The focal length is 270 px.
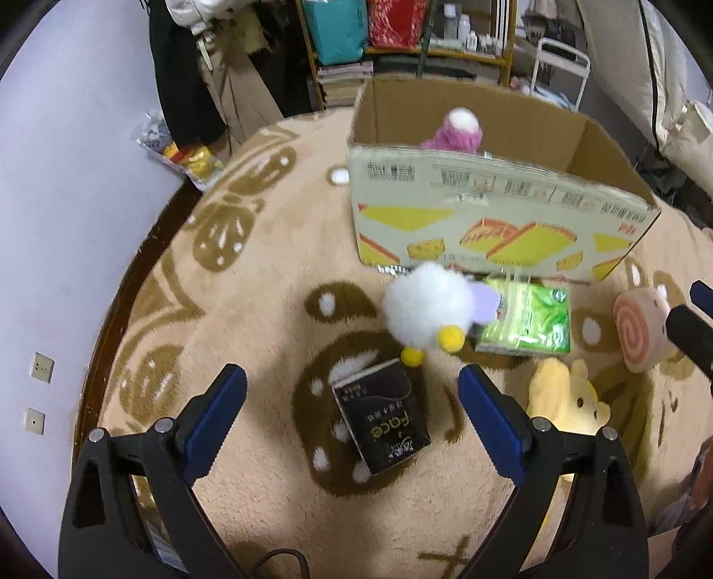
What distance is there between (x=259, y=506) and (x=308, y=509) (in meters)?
0.038

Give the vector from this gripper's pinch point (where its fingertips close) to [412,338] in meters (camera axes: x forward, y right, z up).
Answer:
(0.034, 0.037, 0.005)

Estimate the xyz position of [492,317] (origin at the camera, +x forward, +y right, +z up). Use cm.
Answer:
(16.7, 9.3, -1.8)

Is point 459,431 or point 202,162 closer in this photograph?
point 459,431

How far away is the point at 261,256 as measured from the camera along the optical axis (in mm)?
253

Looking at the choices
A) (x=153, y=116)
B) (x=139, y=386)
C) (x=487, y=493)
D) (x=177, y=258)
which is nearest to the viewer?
(x=487, y=493)

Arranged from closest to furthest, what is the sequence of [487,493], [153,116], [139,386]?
[487,493]
[139,386]
[153,116]

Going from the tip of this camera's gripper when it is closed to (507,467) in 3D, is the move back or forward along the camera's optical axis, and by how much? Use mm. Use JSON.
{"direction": "back", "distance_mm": 70}

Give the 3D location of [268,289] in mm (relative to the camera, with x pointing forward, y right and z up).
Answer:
(230, -72, 1)

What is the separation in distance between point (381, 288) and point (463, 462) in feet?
0.485

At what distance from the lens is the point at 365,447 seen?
0.147m

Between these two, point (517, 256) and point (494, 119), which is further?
point (494, 119)

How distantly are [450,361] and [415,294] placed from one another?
0.069 m

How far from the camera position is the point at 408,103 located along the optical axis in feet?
0.704

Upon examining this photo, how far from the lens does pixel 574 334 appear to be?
0.183 metres

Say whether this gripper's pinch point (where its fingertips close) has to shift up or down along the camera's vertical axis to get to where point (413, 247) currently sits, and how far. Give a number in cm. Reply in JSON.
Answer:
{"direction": "up", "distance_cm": 6.5}

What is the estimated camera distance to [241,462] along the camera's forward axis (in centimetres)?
16.8

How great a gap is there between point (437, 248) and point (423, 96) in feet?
0.499

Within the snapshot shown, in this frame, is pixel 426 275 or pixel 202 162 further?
pixel 202 162

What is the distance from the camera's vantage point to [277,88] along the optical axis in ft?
2.621

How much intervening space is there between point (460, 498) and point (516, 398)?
0.086 m

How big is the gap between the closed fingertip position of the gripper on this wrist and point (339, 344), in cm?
6.8

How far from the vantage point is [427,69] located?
0.714 meters

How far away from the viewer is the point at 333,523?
14.3 cm

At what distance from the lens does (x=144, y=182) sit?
30.29 inches

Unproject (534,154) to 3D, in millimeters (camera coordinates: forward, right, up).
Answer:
(227, 200, 150)

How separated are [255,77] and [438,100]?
0.825 metres
